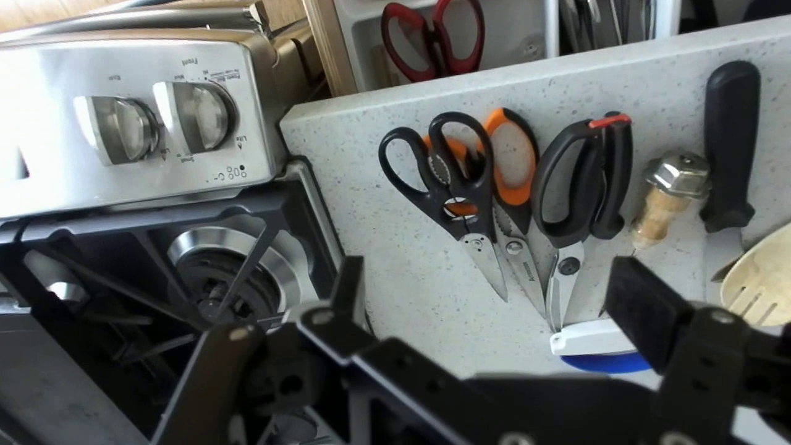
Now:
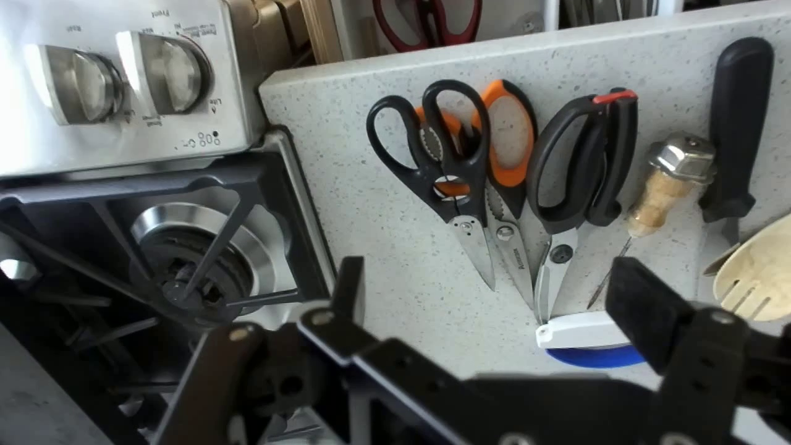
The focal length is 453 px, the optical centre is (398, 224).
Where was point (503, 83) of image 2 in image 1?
[503, 111]
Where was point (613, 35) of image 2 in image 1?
[607, 63]
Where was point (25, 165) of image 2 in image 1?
[74, 200]
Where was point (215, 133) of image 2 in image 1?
[242, 167]
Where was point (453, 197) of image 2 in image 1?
[463, 217]
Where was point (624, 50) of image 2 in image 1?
[617, 76]
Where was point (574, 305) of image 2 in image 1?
[586, 313]
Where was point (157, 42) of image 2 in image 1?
[188, 88]
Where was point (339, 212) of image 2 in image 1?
[357, 232]
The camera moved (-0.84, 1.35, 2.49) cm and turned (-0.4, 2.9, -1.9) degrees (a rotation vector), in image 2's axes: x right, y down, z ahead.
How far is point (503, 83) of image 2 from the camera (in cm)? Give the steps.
Match in image 1: (503, 111)
Lens distortion: small
Corrected for the turn = (503, 111) rotated by (0.4, -2.9, 1.9) degrees = (483, 112)
Parallax in y = 112 - 83 = 29 px
Pixels from centre = 112 - 224 = -112 px
Depth = (focal length * move down - pixels from centre * move ahead) / parallax = (453 * 1.35 - (-112) * 2.49) / 29 = (611.55 - (-278.88)) / 29 = 890.43 / 29 = 30.7 cm
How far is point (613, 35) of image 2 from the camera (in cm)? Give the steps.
Match in image 1: (607, 63)
Lens distortion: small
Corrected for the turn = (607, 63) rotated by (0.4, -2.9, 1.9) degrees = (585, 70)
Parallax in y = 70 - 35 = 35 px
Pixels from centre = 70 - 224 = -154 px
Depth = (focal length * move down - pixels from centre * move ahead) / parallax = (453 * 1.35 - (-154) * 2.49) / 35 = (611.55 - (-383.46)) / 35 = 995.01 / 35 = 28.4 cm
